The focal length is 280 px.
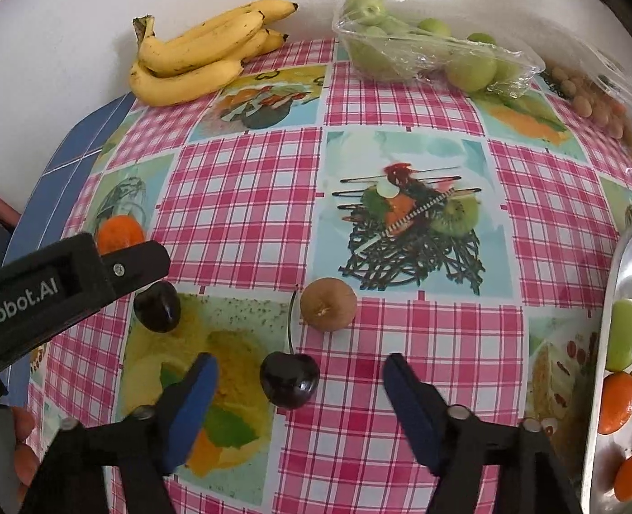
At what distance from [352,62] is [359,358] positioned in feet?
0.78

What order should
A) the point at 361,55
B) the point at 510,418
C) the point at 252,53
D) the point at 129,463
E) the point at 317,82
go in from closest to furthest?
1. the point at 129,463
2. the point at 510,418
3. the point at 361,55
4. the point at 317,82
5. the point at 252,53

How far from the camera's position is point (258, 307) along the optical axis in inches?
5.85

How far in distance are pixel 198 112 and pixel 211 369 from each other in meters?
0.26

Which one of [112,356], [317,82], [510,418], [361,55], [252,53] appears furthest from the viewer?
[252,53]

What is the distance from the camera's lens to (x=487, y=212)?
0.15 metres

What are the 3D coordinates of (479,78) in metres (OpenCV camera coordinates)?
(0.142, -0.157, 0.172)

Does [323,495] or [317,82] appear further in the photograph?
[317,82]

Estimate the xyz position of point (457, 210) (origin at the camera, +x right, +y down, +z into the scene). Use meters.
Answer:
(0.086, -0.030, 0.153)

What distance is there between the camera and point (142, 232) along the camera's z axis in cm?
17.4

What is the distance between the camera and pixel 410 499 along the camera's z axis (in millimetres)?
93

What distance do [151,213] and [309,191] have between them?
13.0cm

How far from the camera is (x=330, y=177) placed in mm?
176

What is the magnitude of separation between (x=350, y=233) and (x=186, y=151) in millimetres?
168

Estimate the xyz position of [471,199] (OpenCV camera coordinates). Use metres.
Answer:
(0.098, -0.038, 0.154)

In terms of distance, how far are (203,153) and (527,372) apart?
0.27 metres

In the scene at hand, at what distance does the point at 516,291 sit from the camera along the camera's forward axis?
0.13 meters

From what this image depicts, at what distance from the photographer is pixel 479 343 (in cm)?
12.1

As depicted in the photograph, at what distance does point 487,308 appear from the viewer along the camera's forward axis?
0.13 meters

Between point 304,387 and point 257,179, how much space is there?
5.43 inches

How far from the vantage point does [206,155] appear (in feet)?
0.68

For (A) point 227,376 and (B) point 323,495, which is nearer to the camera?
(B) point 323,495

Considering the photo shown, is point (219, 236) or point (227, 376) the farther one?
point (219, 236)
